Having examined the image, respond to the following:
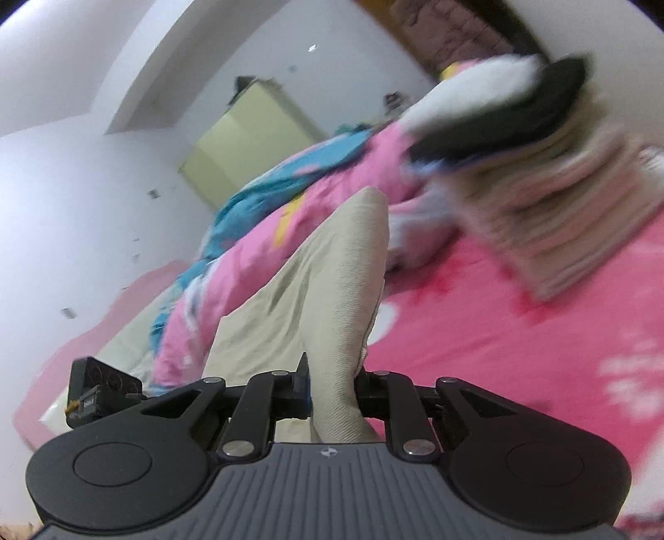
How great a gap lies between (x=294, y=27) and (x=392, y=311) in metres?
2.72

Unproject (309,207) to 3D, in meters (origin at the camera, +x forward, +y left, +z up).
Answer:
(0.673, 0.046, 0.168)

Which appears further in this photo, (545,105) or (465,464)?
(545,105)

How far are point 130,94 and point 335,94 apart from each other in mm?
1768

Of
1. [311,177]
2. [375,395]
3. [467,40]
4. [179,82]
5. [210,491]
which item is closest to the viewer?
[210,491]

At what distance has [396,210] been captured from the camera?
54.8cm

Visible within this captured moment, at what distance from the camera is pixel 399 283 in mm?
595

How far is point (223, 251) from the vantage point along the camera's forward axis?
917mm

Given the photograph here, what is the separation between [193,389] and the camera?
7.7 cm

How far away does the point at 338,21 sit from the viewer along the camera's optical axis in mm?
1892

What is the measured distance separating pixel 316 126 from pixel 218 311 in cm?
218.2

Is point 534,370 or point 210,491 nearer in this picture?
point 210,491

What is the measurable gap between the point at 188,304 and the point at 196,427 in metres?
0.79

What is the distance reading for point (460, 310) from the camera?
40.3 cm

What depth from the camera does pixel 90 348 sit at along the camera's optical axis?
1.21 meters

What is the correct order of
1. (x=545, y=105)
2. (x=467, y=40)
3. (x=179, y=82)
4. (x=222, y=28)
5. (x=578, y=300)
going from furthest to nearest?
1. (x=179, y=82)
2. (x=222, y=28)
3. (x=467, y=40)
4. (x=578, y=300)
5. (x=545, y=105)

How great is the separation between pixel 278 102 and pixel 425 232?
210.0cm

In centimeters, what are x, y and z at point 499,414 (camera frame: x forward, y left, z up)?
(6.7, -4.4, -3.4)

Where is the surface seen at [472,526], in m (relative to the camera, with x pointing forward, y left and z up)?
(0.034, -0.023, -0.039)

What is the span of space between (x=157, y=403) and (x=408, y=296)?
50.6cm

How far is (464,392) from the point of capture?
7.7 cm

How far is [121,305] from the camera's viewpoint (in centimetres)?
148.5

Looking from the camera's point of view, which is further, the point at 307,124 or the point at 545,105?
the point at 307,124
